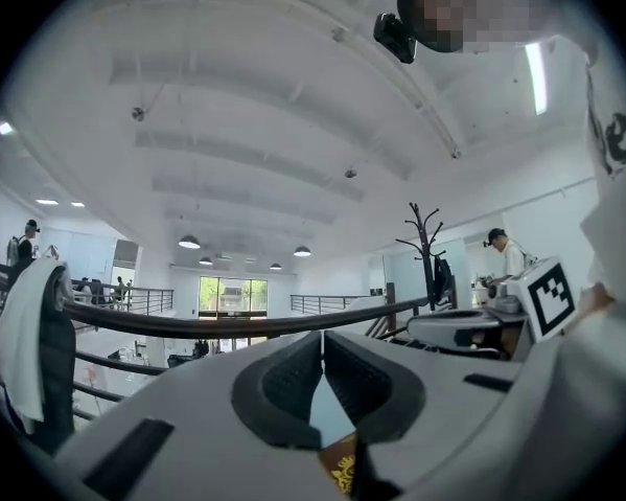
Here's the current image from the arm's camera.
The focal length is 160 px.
How far is it from the surface at (281, 140) over to the surface at (224, 252)? Answer in meters.
Answer:
4.90 metres
Q: distance between the surface at (291, 211) and the surface at (254, 322)? Answer in meters.
Answer:
4.28 metres
The surface at (439, 279) vs the surface at (224, 252): is the first one farther from the camera? Reply YES or NO.
Answer:
NO
Report the point-to-point distance between the surface at (278, 119) and the surface at (404, 138). Answer in meters.
Answer:
2.23 metres
